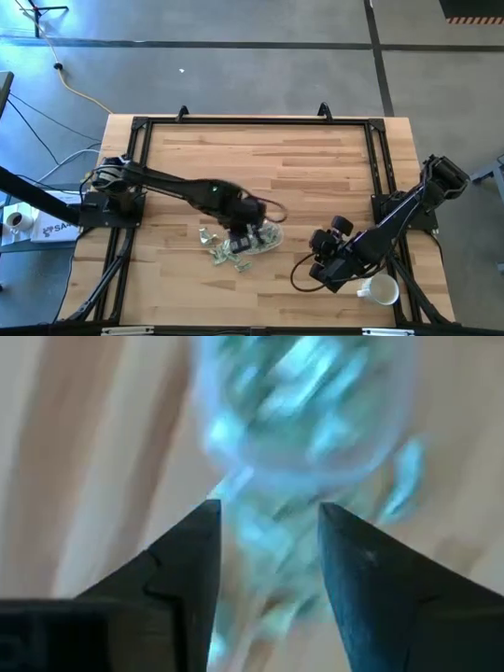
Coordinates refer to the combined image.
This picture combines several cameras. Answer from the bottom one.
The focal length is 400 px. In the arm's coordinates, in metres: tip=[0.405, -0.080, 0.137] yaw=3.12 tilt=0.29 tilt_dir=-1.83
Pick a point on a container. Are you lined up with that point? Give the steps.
Container: pixel (304, 364)
Where the gripper would land: (240, 472)
Offset right in the picture ≈ 0.038 m
Offset up in the picture ≈ 0.064 m
Picture right, in the arm's axes = (cos(yaw), sin(yaw)) = (cos(3.12), sin(3.12)) = (-1.000, 0.022)
Picture up, in the arm's axes = (-sin(yaw), cos(yaw)) = (-0.022, -1.000)
Move = offset right · picture right + offset up · picture up = 0.038 · (-1.000, 0.022) + 0.064 · (-0.022, -1.000) = (-0.039, -0.063) m
Target = tip + move = (0.405, -0.080) + (-0.039, -0.063) = (0.366, -0.143) m
Length of the move = √((-0.039)² + (-0.063)²) = 0.074 m
Lined up (within 0.02 m)? 0.074 ≥ 0.02, so no
